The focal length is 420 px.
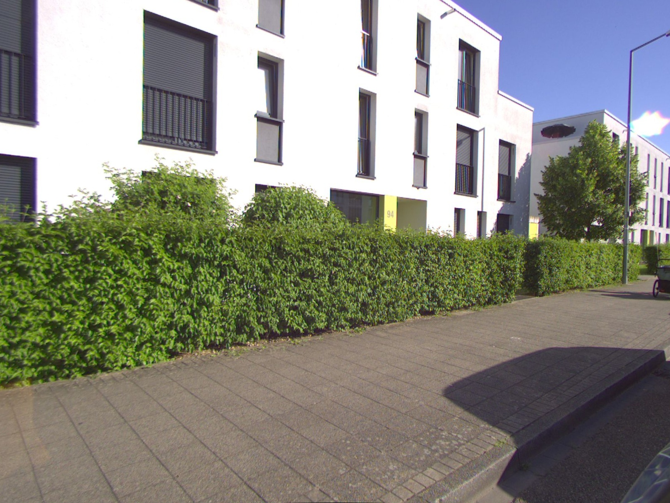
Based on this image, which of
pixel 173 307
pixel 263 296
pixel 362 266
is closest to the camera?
pixel 173 307

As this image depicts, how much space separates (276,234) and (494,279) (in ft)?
18.7

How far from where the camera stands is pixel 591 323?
7238mm

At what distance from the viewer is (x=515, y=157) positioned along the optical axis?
17273 mm

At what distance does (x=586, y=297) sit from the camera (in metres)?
10.6

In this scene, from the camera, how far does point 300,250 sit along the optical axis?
5.64m

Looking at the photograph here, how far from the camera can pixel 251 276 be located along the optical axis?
523cm

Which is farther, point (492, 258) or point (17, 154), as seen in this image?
point (492, 258)

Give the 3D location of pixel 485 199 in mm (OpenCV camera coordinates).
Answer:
(5687, -1892, 15604)

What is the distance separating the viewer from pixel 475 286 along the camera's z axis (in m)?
8.57

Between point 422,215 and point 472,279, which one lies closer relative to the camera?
point 472,279

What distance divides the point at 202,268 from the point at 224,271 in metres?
0.31

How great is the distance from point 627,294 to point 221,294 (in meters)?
11.3

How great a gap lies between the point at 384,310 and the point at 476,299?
146 inches

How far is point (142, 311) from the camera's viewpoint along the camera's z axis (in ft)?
14.4

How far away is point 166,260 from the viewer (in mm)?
4477

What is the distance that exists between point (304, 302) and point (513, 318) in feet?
13.3

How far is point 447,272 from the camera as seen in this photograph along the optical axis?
7793mm

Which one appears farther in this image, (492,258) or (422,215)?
(422,215)

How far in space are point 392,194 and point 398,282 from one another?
5.69 metres

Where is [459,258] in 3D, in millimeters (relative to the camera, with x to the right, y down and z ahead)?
(2392, 135, 7951)

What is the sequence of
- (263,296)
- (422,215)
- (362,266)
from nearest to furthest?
(263,296) < (362,266) < (422,215)

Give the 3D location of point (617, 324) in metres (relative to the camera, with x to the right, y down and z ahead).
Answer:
(4.97, 1.23, 7.29)
